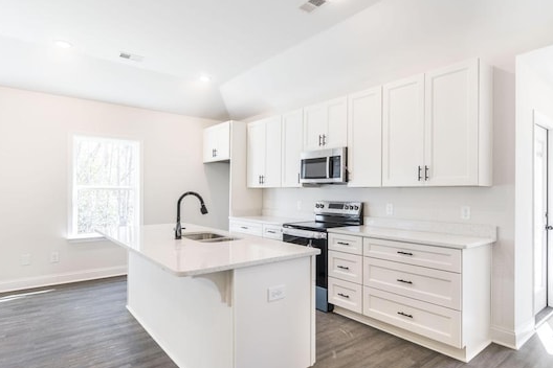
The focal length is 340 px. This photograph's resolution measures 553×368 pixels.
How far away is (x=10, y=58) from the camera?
394 cm

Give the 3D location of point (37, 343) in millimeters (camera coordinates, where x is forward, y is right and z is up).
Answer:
(2890, -1977, -1326)

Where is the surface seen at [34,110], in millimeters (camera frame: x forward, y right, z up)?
(4563, -3137, 957)

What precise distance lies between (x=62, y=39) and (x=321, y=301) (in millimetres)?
3805

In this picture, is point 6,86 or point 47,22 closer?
point 47,22

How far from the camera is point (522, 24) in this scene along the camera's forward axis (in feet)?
8.26

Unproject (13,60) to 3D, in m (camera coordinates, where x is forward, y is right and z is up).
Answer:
(3.97, -2.95, 1.39)

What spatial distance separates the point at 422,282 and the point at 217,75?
3664mm

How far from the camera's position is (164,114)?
18.3ft

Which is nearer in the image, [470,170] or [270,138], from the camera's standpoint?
[470,170]

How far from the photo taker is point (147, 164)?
5.38 m

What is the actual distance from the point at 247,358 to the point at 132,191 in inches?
160

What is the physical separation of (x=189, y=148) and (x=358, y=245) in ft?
12.2

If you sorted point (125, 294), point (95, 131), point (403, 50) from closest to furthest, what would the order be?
point (403, 50) < point (125, 294) < point (95, 131)

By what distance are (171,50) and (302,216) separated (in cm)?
265

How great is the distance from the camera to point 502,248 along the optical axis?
8.78 ft

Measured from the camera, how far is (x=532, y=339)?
2749mm

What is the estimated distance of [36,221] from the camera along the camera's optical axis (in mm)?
4545

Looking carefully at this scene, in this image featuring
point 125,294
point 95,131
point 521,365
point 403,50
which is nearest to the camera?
point 521,365

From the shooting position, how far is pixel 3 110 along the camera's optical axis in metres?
4.38

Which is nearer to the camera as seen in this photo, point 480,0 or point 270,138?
point 480,0

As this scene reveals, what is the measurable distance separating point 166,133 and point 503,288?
498 cm

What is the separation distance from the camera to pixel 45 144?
15.2 ft
